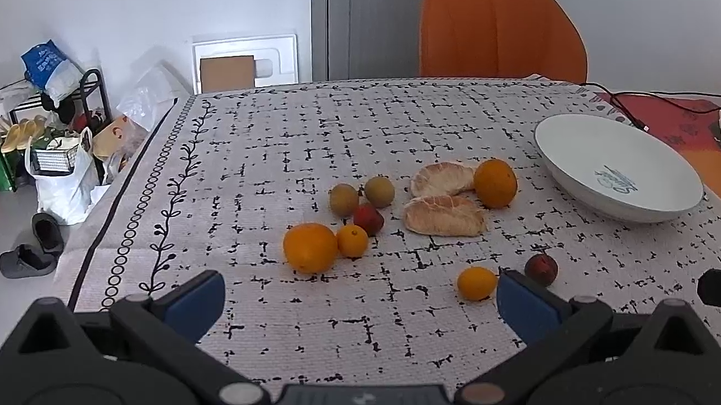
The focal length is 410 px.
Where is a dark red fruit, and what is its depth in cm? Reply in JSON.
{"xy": [541, 267], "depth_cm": 27.0}
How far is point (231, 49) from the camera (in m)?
1.645
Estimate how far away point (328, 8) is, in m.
1.644
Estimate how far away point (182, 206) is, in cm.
33.8
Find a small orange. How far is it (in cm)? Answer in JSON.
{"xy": [310, 245], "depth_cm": 27.5}
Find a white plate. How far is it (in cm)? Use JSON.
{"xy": [609, 164], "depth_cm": 41.9}
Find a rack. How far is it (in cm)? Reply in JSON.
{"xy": [91, 80], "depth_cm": 152.0}
